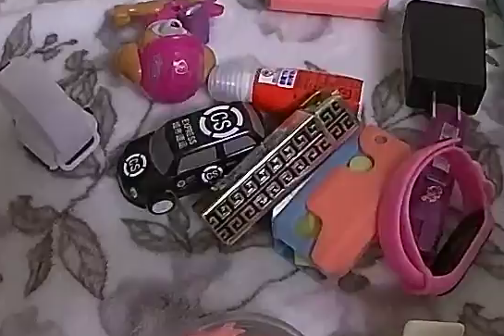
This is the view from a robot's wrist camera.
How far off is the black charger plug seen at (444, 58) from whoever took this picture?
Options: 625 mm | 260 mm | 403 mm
260 mm
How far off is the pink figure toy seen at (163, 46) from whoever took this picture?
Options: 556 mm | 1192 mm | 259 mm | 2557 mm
259 mm
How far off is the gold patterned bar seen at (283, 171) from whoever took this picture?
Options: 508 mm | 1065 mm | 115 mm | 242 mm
242 mm
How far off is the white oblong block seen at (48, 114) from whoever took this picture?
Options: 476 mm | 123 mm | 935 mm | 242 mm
242 mm
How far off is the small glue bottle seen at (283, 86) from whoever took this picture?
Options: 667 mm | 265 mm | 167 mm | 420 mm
265 mm
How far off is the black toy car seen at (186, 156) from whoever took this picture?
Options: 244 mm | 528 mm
244 mm
